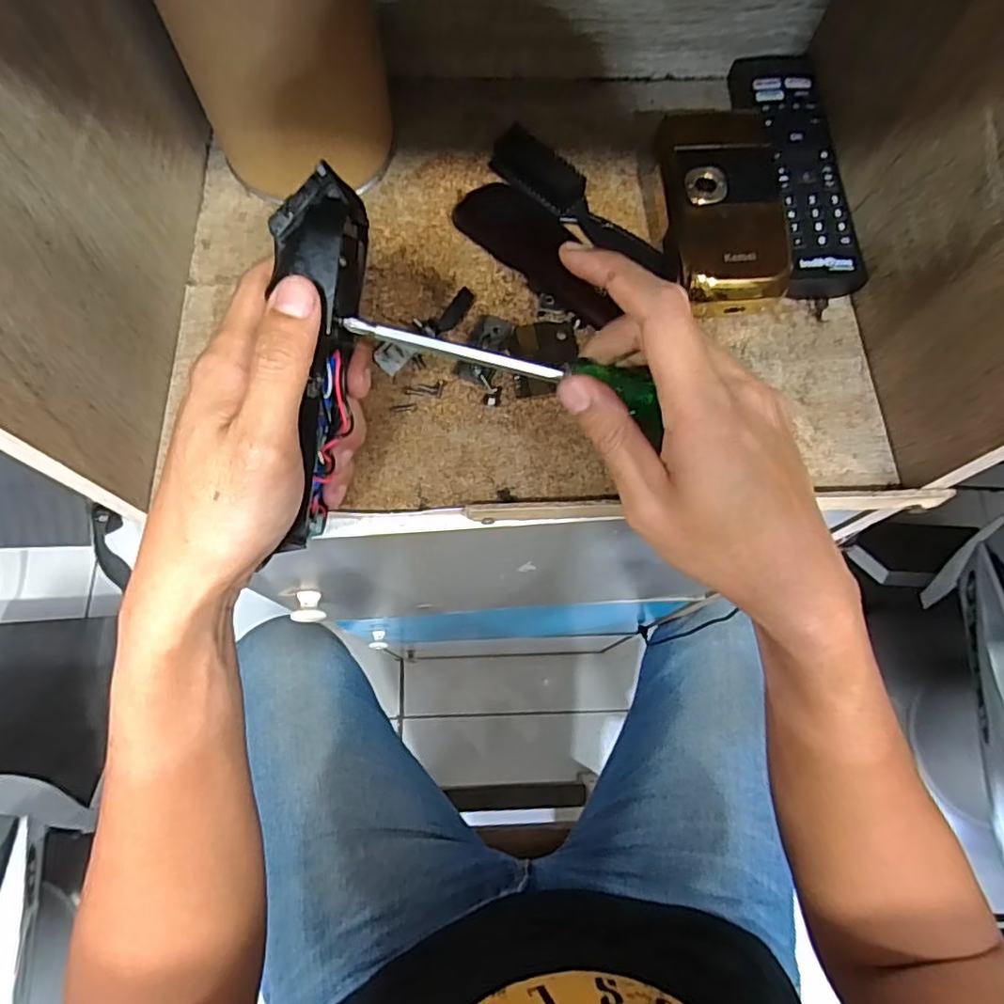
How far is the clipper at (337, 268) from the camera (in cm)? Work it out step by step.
Edges: (320, 163), (317, 531)
Real size parallel to the image plane ≈ 16.3 cm
Apparent size = √((320 − 317)² + (531 − 163)²) = 368 px
Focal length ≈ 610 px
Distance from the camera = focal length × real size / apparent size = 610 × 16.3 / 368 = 27.0 cm
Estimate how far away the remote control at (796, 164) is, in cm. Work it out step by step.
Edges: (762, 56), (826, 300)
Real size parallel to the image plane ≈ 15.2 cm
Apparent size = √((826 − 762)² + (300 − 56)²) = 252 px
Distance from the camera = focal length × real size / apparent size = 610 × 15.2 / 252 = 36.8 cm
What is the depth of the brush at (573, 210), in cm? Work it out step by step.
Edges: (495, 141), (677, 280)
Real size parallel to the image plane ≈ 13.3 cm
Apparent size = √((677 − 495)² + (280 − 141)²) = 229 px
Distance from the camera = focal length × real size / apparent size = 610 × 13.3 / 229 = 35.4 cm
